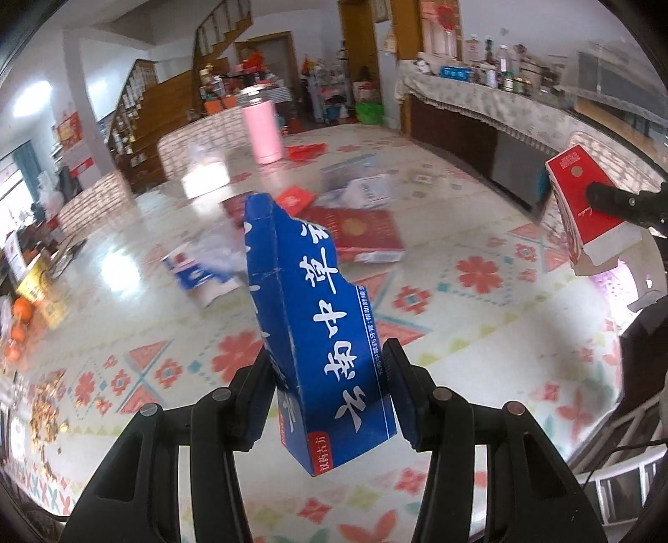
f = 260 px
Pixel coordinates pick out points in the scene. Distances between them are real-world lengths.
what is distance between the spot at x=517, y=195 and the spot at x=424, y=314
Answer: 72.6 in
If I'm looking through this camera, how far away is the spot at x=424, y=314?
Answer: 8.5 in
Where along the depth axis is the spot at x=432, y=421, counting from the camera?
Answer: 2.6 in
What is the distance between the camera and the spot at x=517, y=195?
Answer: 56.0 in
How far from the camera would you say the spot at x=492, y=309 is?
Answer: 8.2 in
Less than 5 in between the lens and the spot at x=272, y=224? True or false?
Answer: true
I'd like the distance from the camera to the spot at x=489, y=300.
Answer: 8.4 in
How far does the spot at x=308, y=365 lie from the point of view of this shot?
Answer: 3.3 in
